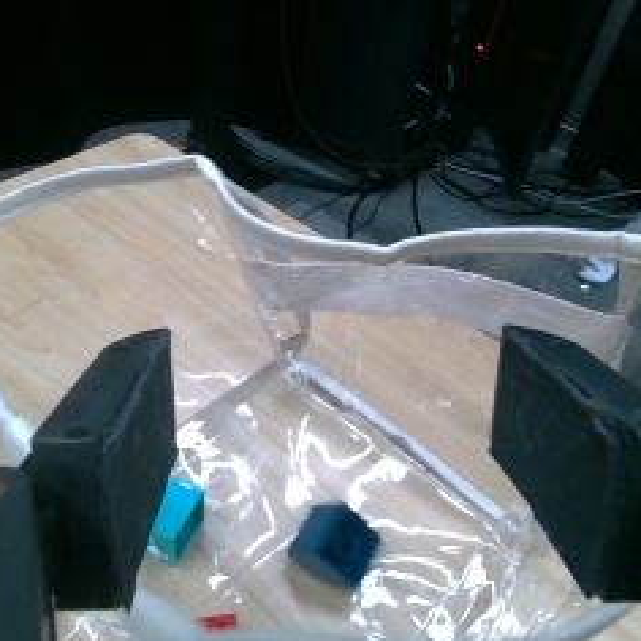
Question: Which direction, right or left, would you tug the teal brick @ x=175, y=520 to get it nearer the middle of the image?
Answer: right

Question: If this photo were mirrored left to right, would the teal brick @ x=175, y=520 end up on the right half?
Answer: yes

